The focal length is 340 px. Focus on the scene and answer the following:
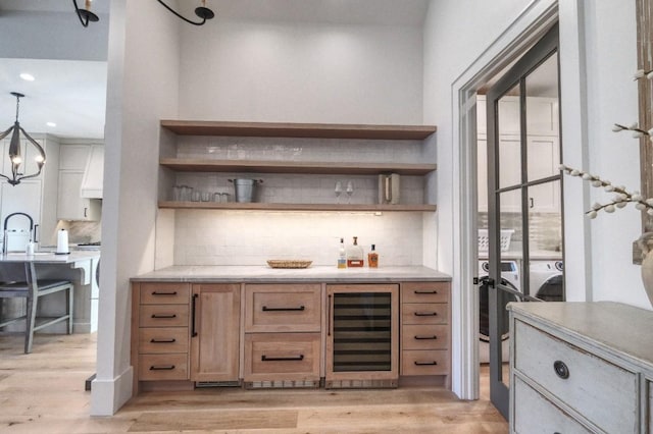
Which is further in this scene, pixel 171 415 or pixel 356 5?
pixel 356 5

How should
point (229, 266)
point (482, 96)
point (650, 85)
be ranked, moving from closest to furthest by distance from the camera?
point (650, 85)
point (482, 96)
point (229, 266)

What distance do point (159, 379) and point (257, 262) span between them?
3.80ft

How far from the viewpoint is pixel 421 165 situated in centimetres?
282

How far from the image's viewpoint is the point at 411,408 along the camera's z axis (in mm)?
2244

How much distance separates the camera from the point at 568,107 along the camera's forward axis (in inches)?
55.2

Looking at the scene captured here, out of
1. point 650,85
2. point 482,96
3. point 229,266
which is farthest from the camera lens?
point 229,266

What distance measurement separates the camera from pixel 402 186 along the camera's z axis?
3145 mm

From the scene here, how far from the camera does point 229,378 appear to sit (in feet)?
7.90

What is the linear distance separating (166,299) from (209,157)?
133cm

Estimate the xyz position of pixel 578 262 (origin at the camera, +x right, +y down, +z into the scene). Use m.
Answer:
(1.02, 0.18, 1.36)

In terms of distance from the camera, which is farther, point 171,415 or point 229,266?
point 229,266

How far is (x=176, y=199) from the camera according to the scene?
114 inches

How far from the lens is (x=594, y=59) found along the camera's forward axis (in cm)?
130

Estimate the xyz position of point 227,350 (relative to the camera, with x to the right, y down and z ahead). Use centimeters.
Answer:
(-71, 96, 241)

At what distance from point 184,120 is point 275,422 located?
2398 mm

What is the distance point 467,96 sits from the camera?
2404mm

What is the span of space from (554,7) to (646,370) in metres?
1.58

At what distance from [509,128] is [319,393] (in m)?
2.18

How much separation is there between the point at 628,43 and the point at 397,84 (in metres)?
2.17

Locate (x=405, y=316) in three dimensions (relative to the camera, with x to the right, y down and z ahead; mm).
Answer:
(583, 733, 2482)

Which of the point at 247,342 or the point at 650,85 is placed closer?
the point at 650,85

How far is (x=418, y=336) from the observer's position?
97.9 inches
